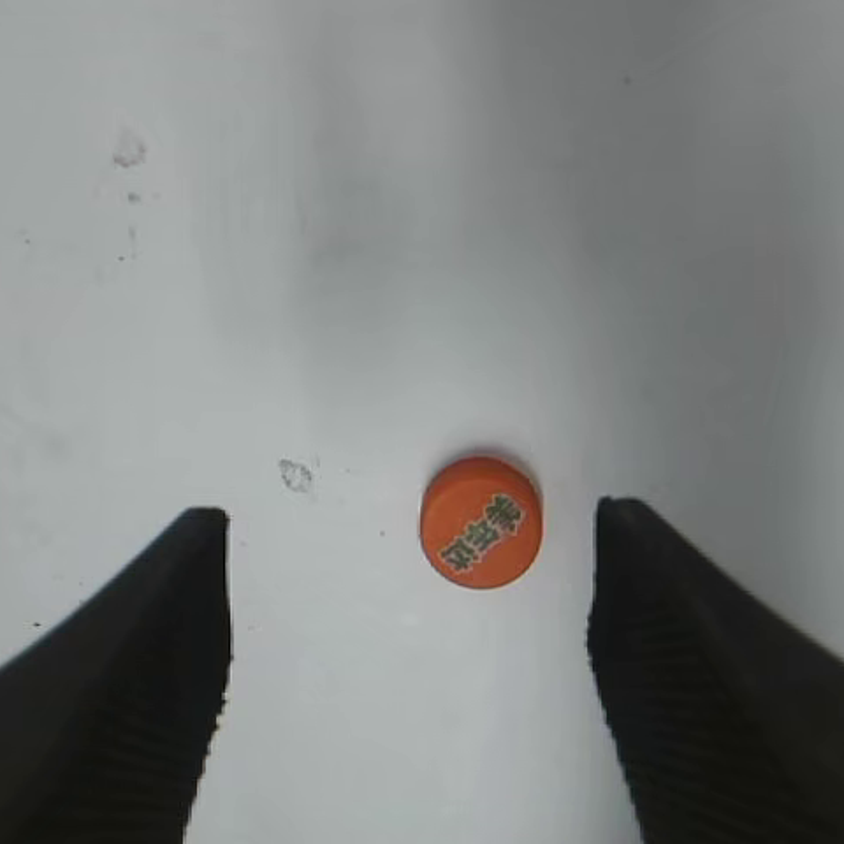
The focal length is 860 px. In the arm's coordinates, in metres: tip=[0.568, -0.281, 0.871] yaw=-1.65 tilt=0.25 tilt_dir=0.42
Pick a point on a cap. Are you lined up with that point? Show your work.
Cap: pixel (479, 523)
Spot straight below the gripper: (450, 422)
Offset right in the image ≈ 0.008 m
Offset up in the image ≈ -0.020 m
Image right, in the arm's axes = (cos(yaw), sin(yaw)) = (cos(-1.65), sin(-1.65)) = (-0.079, -0.997)
Image up, in the arm's axes = (-sin(yaw), cos(yaw)) = (0.997, -0.079)
Move = offset right · image right + offset up · image up = 0.008 · (-0.079, -0.997) + (-0.020) · (0.997, -0.079) = (-0.021, -0.006) m
Target = tip + move = (0.568, -0.281) + (-0.021, -0.006) = (0.547, -0.287) m
Length of the move = √((-0.021)² + (-0.006)²) = 0.022 m
Lined up (within 0.02 m)? 0.022 ≥ 0.02, so no
